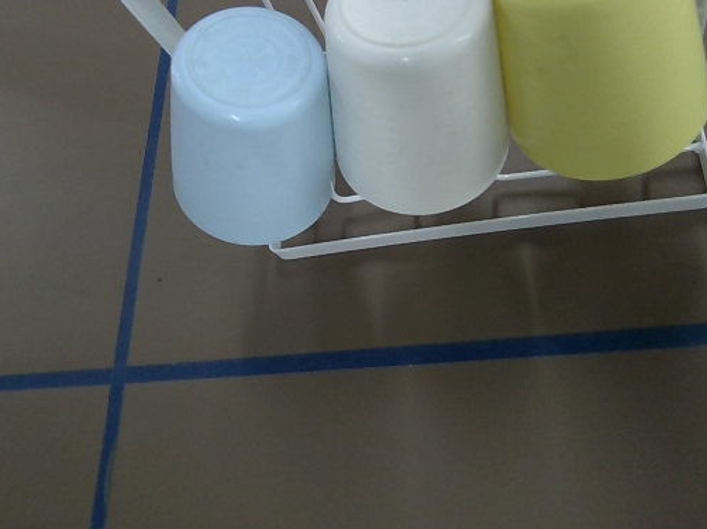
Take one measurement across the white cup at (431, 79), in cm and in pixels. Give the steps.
Actual span ≈ 5.8 cm
Edge pixels: (332, 91), (498, 72)
Span in the image = √((498 − 332)² + (91 − 72)²) = 167 px
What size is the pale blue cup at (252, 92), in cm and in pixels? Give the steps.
Actual span ≈ 9.9 cm
Edge pixels: (252, 7), (252, 244)
Span in the image = 244 − 7 = 237 px
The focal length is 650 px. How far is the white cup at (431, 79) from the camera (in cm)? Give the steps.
Distance = focal length × actual span ÷ span in the image = 650 × 5.8 ÷ 167 = 22.6 cm
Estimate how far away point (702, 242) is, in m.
0.304
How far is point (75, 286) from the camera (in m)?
0.426
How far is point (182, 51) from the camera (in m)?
0.238
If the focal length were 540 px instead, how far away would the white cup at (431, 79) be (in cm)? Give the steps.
Distance = focal length × actual span ÷ span in the image = 540 × 5.8 ÷ 167 = 18.8 cm
